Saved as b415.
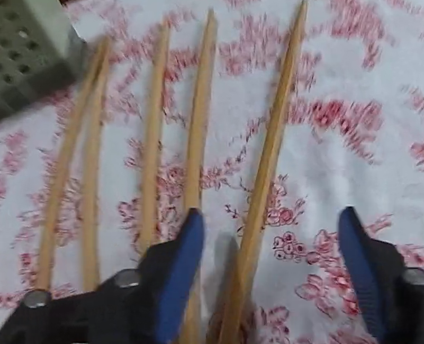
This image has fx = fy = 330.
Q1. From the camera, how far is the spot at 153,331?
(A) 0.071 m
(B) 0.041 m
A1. A

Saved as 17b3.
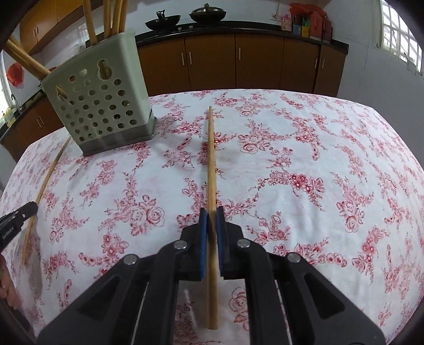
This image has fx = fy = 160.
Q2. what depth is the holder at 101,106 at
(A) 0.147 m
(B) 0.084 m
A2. A

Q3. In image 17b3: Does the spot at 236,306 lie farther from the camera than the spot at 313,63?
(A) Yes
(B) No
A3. B

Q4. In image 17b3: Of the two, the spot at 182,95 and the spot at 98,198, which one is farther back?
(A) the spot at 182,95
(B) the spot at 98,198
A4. A

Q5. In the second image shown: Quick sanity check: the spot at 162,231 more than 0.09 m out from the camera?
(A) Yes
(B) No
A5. A

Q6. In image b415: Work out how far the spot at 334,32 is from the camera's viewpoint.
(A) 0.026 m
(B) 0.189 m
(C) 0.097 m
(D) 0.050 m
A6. B

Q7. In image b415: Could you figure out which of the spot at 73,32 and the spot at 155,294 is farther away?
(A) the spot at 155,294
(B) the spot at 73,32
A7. B

